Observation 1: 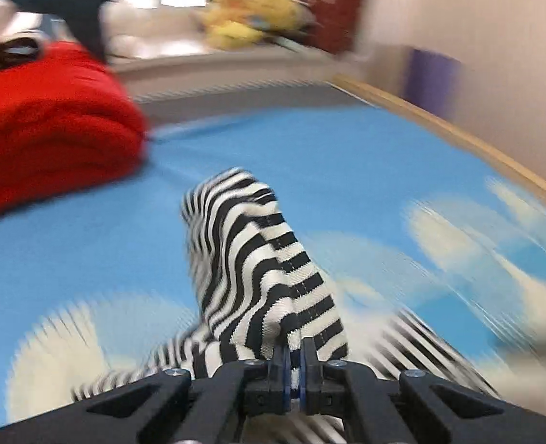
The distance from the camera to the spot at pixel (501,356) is 0.37 meters.
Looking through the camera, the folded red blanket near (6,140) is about 0.44 meters away.
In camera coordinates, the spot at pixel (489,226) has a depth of 0.62 meters.
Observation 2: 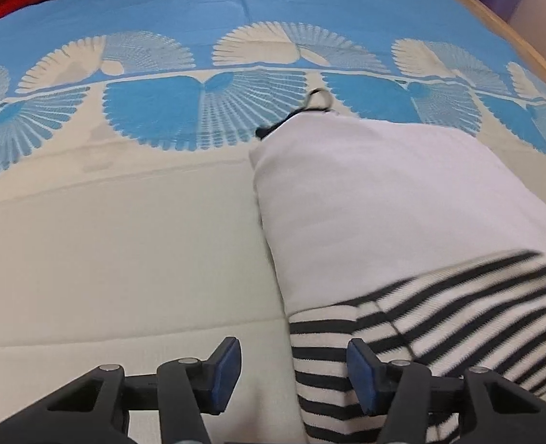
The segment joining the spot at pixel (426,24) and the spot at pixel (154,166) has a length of 0.72 meters.
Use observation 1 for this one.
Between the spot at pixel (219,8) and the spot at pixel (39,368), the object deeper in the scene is the spot at pixel (219,8).
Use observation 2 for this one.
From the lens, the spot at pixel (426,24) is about 0.69 meters away.
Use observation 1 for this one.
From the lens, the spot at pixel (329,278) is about 0.49 meters away.
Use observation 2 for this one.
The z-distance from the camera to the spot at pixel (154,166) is 0.34 meters.
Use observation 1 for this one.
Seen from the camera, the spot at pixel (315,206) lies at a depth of 0.64 meters.
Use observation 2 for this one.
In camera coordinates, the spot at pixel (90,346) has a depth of 0.24 meters.
